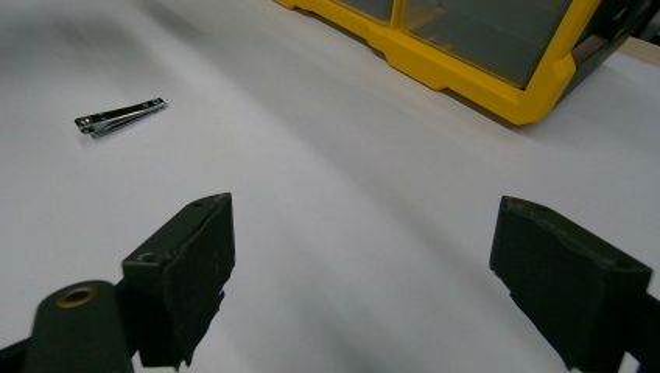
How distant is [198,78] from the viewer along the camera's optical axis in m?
0.28

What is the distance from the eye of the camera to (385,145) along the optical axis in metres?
0.23

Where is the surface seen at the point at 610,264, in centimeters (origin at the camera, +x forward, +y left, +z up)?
(6.1, -5.1, -1.4)

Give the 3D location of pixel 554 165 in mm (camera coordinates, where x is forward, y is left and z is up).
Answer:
(219, -147, 14)

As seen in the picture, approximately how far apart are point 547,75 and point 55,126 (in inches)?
13.29

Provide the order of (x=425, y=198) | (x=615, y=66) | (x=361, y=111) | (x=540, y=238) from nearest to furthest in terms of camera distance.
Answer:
1. (x=540, y=238)
2. (x=425, y=198)
3. (x=361, y=111)
4. (x=615, y=66)

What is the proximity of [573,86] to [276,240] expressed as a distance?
235 millimetres

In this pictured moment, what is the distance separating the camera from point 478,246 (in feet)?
0.60

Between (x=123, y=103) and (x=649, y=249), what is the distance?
0.36 metres

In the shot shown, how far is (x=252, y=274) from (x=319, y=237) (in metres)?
0.04

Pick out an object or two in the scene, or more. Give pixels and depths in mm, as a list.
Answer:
- clipper (120, 117): 240 mm

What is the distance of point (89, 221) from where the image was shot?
194mm

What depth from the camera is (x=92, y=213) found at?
19.7 cm

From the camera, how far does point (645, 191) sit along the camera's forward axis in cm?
20.6

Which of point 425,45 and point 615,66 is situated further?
point 615,66

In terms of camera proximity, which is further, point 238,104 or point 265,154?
point 238,104

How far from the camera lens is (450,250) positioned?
18.0 centimetres

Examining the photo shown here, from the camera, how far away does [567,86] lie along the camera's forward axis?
0.22m
